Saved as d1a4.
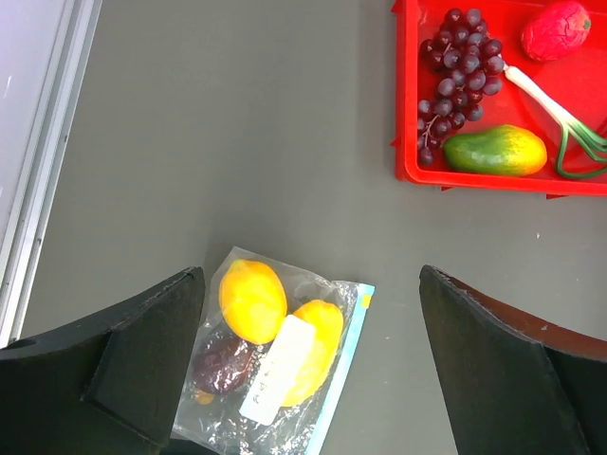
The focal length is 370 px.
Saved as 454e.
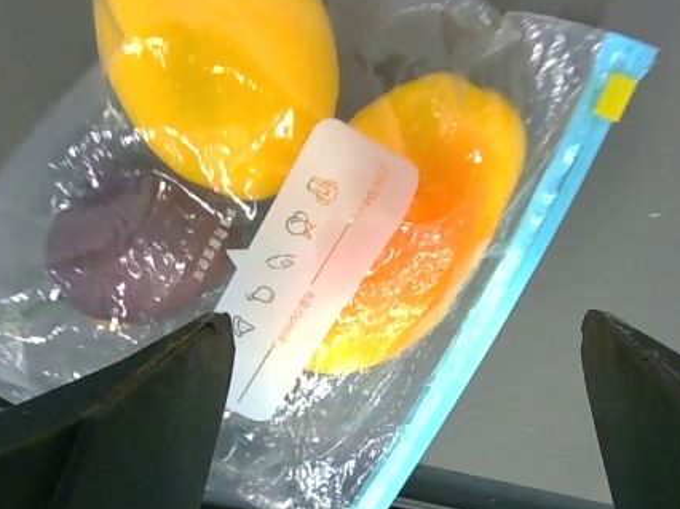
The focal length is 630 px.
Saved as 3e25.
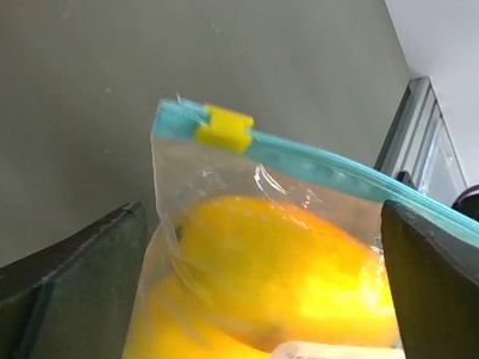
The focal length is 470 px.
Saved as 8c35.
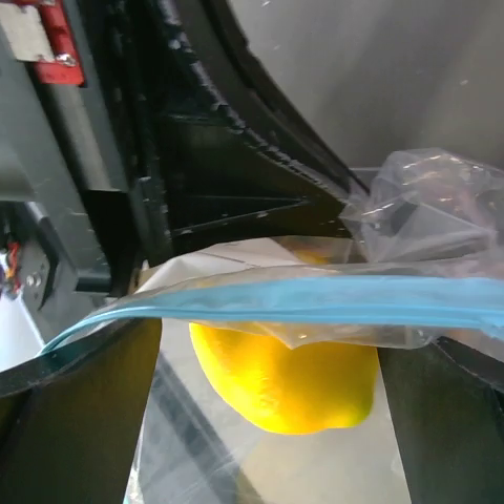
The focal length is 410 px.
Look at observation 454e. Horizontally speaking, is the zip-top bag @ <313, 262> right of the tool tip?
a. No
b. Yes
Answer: a
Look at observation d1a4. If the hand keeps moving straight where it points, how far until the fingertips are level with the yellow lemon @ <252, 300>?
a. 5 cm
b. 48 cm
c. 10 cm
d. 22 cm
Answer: c
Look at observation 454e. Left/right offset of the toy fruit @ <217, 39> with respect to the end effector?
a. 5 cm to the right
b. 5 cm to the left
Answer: b
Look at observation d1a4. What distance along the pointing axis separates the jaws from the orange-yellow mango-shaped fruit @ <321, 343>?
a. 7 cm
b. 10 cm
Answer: a
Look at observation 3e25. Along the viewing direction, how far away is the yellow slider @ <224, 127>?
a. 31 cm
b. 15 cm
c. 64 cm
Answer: b
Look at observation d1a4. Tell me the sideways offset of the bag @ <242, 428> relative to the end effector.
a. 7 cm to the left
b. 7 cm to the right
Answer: a
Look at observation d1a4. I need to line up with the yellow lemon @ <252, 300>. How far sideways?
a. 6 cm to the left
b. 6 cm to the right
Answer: a
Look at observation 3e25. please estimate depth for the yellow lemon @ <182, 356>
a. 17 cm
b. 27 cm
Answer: a
